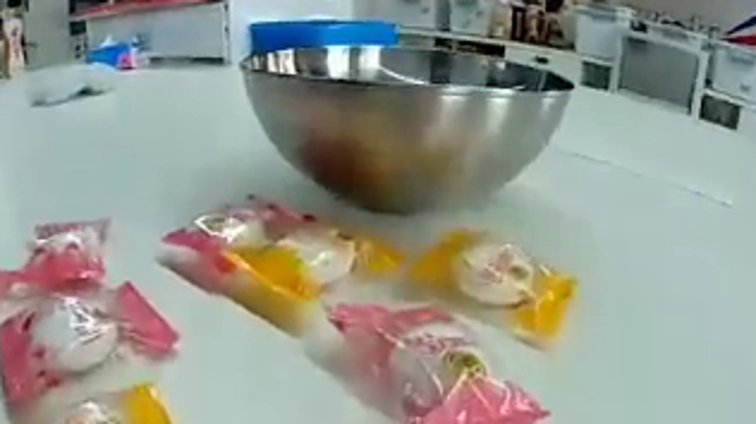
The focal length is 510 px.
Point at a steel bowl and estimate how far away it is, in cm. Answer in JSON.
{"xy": [400, 130], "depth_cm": 22.0}
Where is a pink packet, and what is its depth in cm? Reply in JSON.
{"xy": [415, 353], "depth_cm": 16.6}
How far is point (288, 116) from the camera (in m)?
0.24
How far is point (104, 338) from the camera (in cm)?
17.3
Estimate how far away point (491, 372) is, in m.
0.16
